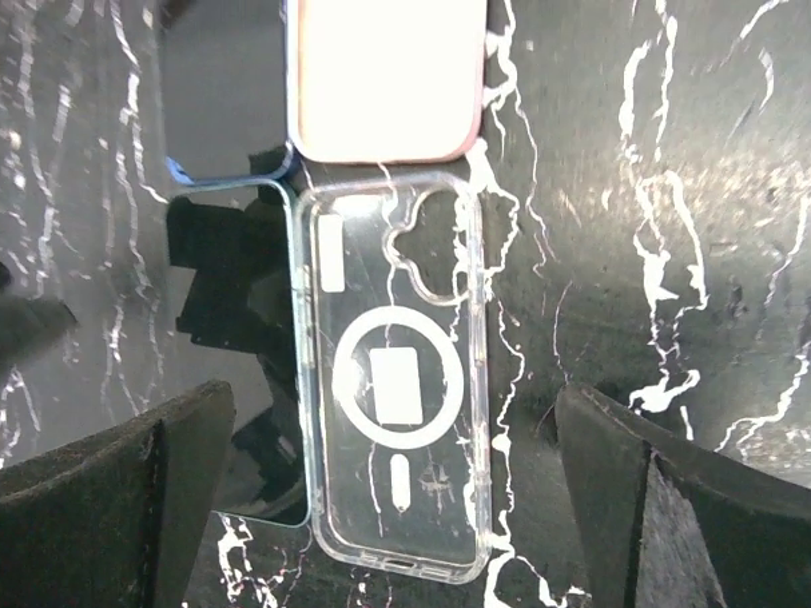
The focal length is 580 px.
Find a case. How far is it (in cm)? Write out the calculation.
Position in the image: (390, 340)
Edges: (383, 180), (401, 573)
Size in the image = sqrt((401 - 383)^2 + (573 - 180)^2) = 393 px
Real size: about 15.5 cm
Depth = focal length * real size / size in the image = 580 * 15.5 / 393 = 22.9 cm
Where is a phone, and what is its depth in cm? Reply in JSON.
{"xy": [384, 56], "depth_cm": 21.2}
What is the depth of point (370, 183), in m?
0.224
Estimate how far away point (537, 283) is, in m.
0.202
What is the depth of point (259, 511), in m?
0.265
